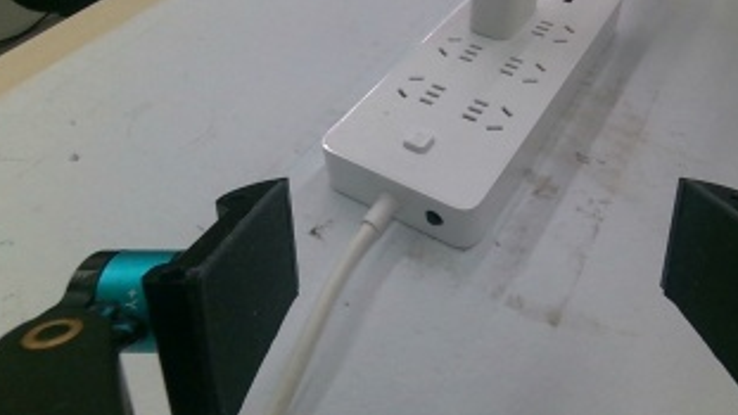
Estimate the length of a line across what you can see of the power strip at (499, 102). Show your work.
Physical size ≈ 8.8 cm
Edge pixels: (416, 50), (547, 132)
Apparent size = √((547 - 416)² + (132 - 50)²) = 155 px
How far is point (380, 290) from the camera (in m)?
0.232
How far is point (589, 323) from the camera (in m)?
0.219
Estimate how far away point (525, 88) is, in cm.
27.2
